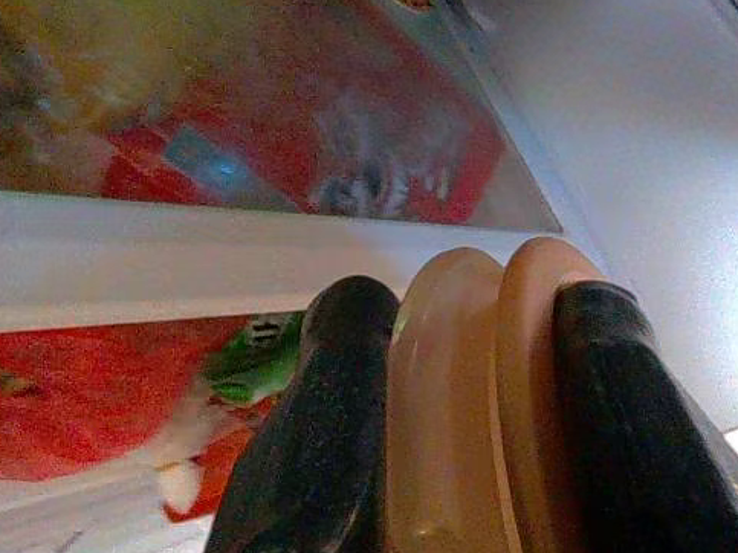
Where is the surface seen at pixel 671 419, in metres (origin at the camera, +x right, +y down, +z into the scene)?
(0.031, 0.015, 0.061)

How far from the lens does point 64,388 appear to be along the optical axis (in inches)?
10.60

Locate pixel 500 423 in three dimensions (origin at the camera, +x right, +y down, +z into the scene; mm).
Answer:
(16, 17, 73)

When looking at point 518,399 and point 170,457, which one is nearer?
point 518,399

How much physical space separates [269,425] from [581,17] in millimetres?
387

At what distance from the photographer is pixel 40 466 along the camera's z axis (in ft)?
0.935

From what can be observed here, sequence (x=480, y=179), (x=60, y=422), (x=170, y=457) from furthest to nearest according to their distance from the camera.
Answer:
1. (x=480, y=179)
2. (x=170, y=457)
3. (x=60, y=422)

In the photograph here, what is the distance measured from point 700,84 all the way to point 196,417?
32.8 centimetres

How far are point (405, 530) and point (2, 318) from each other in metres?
0.109

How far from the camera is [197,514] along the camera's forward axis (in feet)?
1.113

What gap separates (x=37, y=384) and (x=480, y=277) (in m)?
0.230

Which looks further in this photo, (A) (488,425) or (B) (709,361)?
(B) (709,361)

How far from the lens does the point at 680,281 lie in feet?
1.146

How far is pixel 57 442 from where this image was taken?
277 mm

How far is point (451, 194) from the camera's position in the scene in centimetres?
38.1

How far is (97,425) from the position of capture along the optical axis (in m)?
0.278

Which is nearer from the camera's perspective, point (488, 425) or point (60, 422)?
point (488, 425)

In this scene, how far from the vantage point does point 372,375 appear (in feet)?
0.240

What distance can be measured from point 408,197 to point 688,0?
0.194m

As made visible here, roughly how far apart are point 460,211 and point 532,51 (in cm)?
12.3

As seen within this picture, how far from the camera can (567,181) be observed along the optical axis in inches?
15.34

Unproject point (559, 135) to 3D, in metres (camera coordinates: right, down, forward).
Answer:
(0.123, -0.091, 0.390)

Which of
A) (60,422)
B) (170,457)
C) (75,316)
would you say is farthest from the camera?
(170,457)
